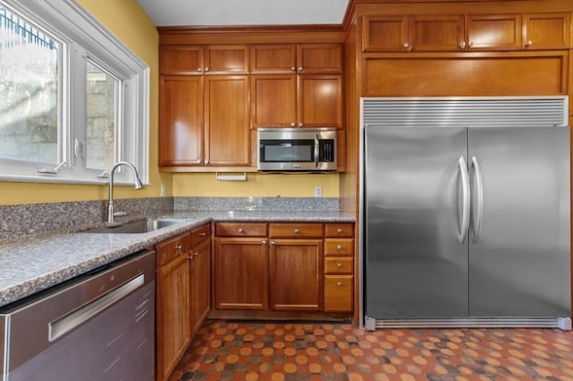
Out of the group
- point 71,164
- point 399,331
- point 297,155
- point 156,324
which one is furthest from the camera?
point 297,155

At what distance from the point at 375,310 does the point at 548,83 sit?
2.25 meters

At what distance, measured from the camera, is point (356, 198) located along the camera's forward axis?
7.28ft

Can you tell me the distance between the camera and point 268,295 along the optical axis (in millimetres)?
2266

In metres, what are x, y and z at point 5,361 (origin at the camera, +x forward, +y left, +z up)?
(0.62, 0.65, -0.39)

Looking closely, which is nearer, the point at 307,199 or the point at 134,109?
the point at 134,109

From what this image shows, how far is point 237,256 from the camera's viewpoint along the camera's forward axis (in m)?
2.27

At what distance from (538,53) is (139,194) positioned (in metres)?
3.42

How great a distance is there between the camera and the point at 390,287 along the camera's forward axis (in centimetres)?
214

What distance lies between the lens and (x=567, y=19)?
218cm

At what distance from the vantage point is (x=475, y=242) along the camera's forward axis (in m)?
2.11

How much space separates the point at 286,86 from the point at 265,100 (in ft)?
0.78

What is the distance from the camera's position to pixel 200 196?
2916 mm

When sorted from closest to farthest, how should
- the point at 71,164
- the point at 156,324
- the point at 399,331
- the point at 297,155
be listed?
the point at 156,324
the point at 71,164
the point at 399,331
the point at 297,155

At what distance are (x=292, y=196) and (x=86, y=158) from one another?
182 centimetres

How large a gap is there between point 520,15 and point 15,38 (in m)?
3.35

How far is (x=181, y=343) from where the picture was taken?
5.36ft

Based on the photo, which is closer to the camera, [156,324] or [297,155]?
[156,324]

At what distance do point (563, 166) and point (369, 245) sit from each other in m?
1.57

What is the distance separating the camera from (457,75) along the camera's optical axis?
2.21m

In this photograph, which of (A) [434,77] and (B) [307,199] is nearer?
(A) [434,77]

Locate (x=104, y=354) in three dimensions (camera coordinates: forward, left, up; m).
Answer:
(0.94, 0.63, -0.57)

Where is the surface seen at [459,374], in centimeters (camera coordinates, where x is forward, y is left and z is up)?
(166, -103, -110)
